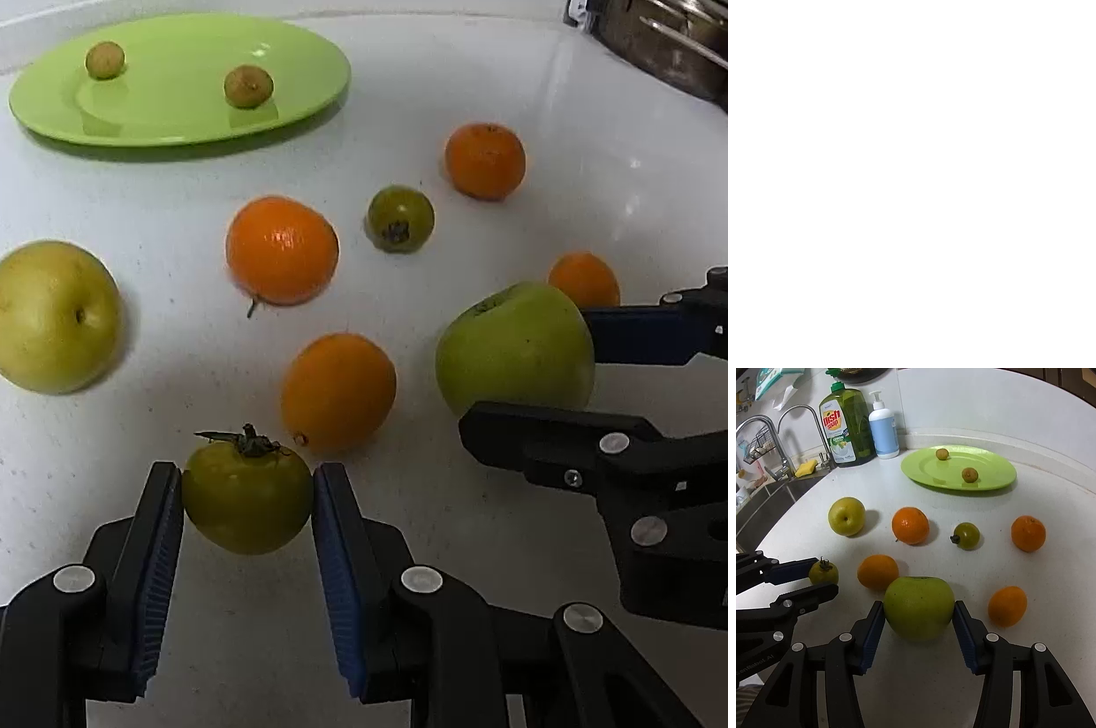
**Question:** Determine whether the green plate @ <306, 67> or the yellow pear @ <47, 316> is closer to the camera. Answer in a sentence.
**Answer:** Between the green plate @ <306, 67> and the yellow pear @ <47, 316>, the one more in the foreground is the yellow pear.

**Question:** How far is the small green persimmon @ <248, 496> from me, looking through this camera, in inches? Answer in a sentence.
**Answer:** From where the picture was taken, the small green persimmon @ <248, 496> is about 4.1 in away.

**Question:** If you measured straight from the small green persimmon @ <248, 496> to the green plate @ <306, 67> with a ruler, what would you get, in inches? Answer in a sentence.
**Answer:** Taking depth into account, the small green persimmon @ <248, 496> and the green plate @ <306, 67> are 12.0 in apart.

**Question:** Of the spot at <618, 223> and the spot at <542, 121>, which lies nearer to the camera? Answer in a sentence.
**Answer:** Out of the spot at <618, 223> and the spot at <542, 121>, closest to the camera is the spot at <618, 223>.

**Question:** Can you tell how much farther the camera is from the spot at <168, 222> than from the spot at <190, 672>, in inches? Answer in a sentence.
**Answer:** Along the optical axis, the spot at <168, 222> is offset behind the spot at <190, 672> by 4.0 in.

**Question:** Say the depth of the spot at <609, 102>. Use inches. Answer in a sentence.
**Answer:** Along the camera's viewing axis, the spot at <609, 102> is 16.3 in out.

